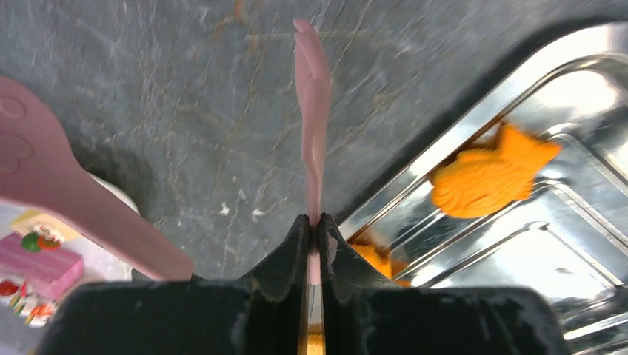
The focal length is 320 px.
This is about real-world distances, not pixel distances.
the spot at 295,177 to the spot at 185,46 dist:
3.8 inches
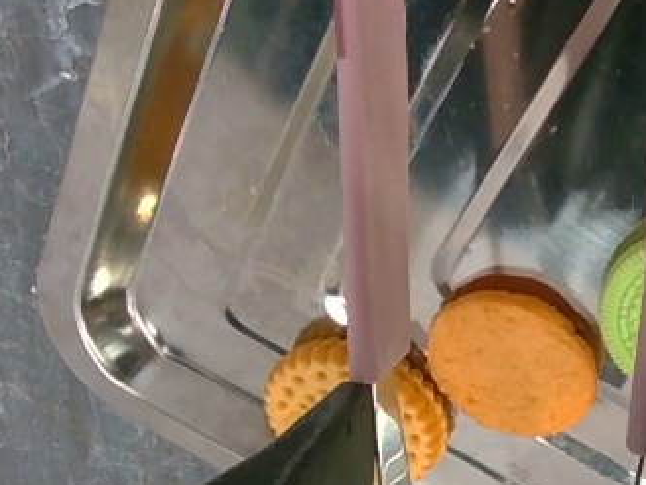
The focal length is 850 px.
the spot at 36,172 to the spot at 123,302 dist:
1.5 inches
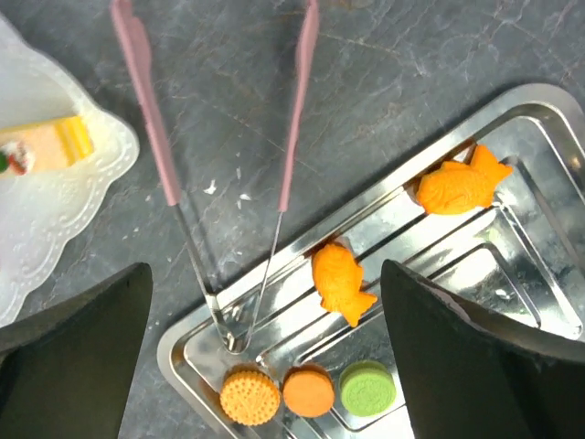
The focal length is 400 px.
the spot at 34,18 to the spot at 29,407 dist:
10.6 inches
